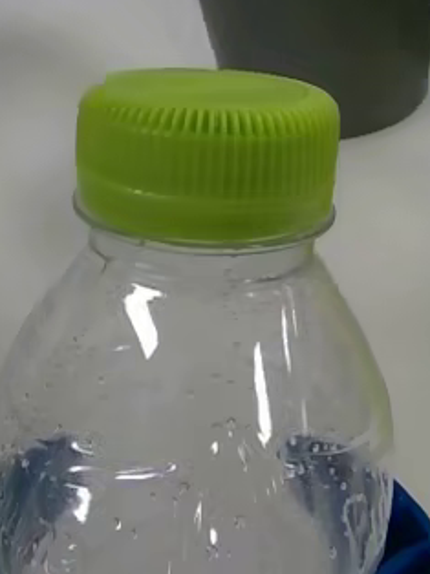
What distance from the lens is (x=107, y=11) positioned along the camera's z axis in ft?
2.628

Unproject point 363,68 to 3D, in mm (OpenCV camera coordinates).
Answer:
(99, -147, 476)

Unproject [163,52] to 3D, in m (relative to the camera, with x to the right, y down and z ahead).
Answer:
(-0.050, -0.232, 0.691)

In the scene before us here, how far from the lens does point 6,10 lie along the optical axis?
34.23 inches

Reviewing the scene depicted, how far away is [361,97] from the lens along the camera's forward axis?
0.494m

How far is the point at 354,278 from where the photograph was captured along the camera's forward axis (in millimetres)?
413

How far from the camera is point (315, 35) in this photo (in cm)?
45.6

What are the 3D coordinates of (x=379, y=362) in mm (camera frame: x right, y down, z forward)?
(82, 37, 367)

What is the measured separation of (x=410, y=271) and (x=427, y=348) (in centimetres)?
5.9

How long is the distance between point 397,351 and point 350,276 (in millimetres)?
62

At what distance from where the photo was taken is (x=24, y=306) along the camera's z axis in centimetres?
44.6

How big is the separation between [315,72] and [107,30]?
36.8 cm

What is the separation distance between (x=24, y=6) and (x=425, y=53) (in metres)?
0.561

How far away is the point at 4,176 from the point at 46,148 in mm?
45

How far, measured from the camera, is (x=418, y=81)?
51.4cm

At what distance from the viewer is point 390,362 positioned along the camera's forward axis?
366mm

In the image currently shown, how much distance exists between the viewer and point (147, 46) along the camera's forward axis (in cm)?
71.0
